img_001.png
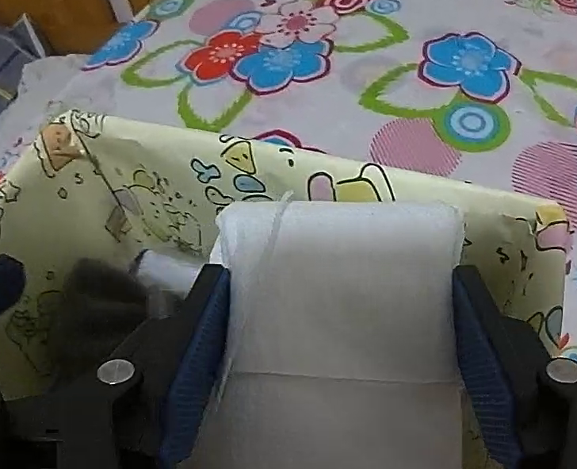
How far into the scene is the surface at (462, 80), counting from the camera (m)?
~0.309 meters
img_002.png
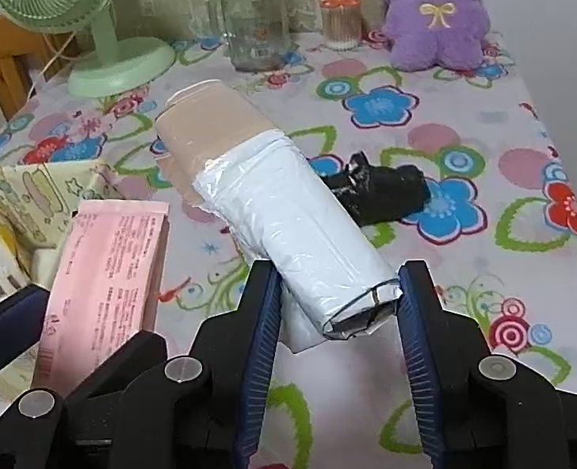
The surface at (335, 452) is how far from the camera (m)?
~0.265 meters
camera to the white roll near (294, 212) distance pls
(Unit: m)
~0.124 meters
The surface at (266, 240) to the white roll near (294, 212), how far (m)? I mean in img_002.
~0.010 meters
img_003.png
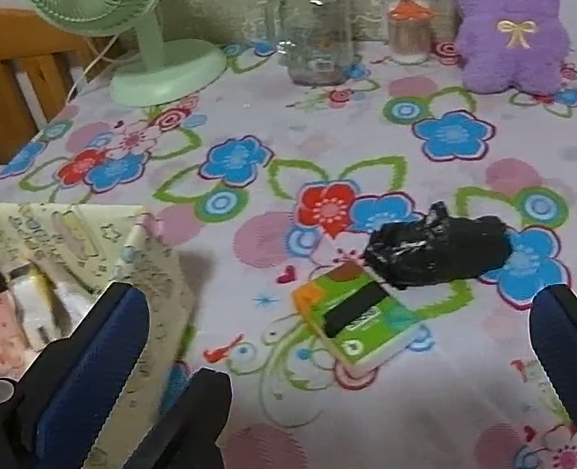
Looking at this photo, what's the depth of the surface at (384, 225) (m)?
~0.363 meters
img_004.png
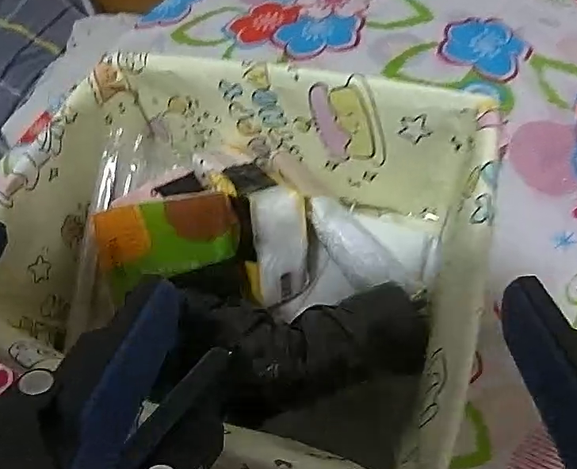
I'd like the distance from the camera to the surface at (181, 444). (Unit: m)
~0.100 meters
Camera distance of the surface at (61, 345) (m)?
~0.231 meters
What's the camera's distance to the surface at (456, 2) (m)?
~0.380 meters
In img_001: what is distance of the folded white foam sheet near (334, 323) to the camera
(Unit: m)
~0.111 meters
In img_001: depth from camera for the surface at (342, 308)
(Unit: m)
~0.111 meters
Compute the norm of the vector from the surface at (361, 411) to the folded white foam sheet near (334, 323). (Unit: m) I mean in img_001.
~0.021 meters
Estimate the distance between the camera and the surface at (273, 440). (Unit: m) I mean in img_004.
~0.130 meters
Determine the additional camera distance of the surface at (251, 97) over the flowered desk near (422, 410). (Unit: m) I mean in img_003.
~0.299 meters
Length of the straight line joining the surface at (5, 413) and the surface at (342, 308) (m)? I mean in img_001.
~0.075 meters
